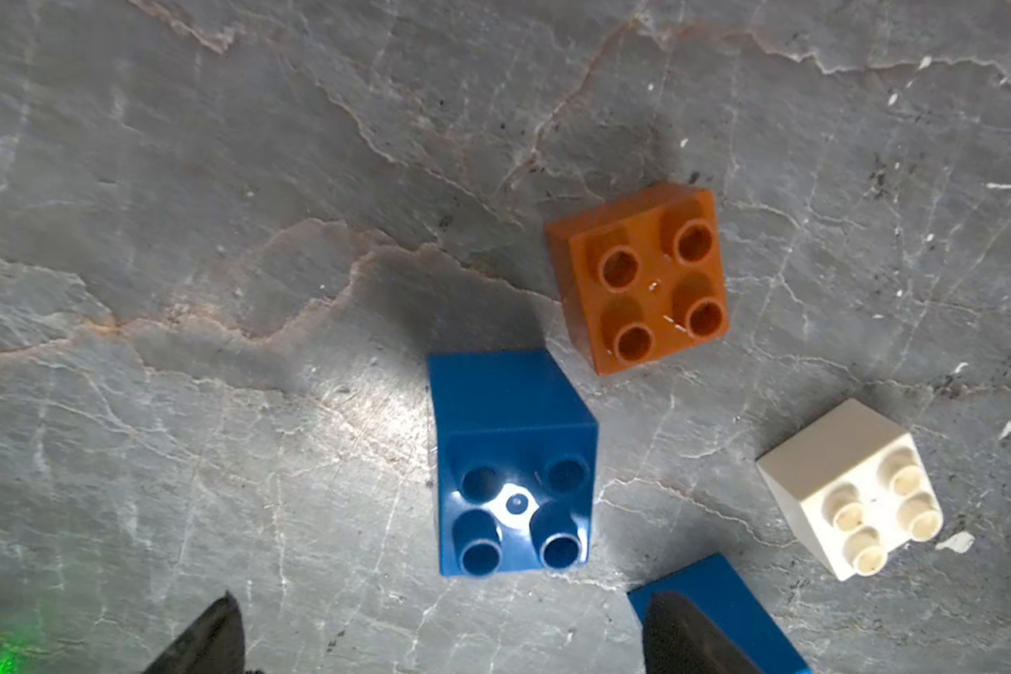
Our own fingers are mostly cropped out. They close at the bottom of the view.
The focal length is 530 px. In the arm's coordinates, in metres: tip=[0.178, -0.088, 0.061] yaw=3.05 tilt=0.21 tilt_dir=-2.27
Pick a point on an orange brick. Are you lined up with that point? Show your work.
Orange brick: pixel (636, 278)
Going straight down, the gripper lands at: (426, 474)
Gap right in the picture ~ 0.041 m
Gap up in the picture ~ 0.054 m
Picture right, in the arm's axes = (cos(yaw), sin(yaw)) = (cos(3.05), sin(3.05)) = (-0.996, 0.091)
Picture up, in the arm's axes = (-sin(yaw), cos(yaw)) = (-0.091, -0.996)
Move = gap right * picture right + gap up * picture up = 0.041 * (-0.996, 0.091) + 0.054 * (-0.091, -0.996) = (-0.046, -0.050) m
Target = tip + move = (0.178, -0.088) + (-0.046, -0.050) = (0.132, -0.138) m
Length of the move = sqrt((-0.046)**2 + (-0.050)**2) = 0.068 m
Lined up (within 0.02 m)? 0.068 >= 0.02, so no
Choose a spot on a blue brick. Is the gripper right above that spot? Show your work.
Blue brick: pixel (513, 463)
Going straight down, the gripper lands at: (426, 474)
Gap right in the picture ~ 0.014 m
Gap up in the picture ~ 0.024 m
Picture right, in the arm's axes = (cos(yaw), sin(yaw)) = (cos(3.05), sin(3.05)) = (-0.996, 0.091)
Picture up, in the arm's axes = (-sin(yaw), cos(yaw)) = (-0.091, -0.996)
Move = gap right * picture right + gap up * picture up = 0.014 * (-0.996, 0.091) + 0.024 * (-0.091, -0.996) = (-0.016, -0.023) m
Target = tip + move = (0.178, -0.088) + (-0.016, -0.023) = (0.162, -0.111) m
Length of the move = sqrt((-0.016)**2 + (-0.023)**2) = 0.028 m
Lined up (within 0.02 m)? 0.028 >= 0.02, so no
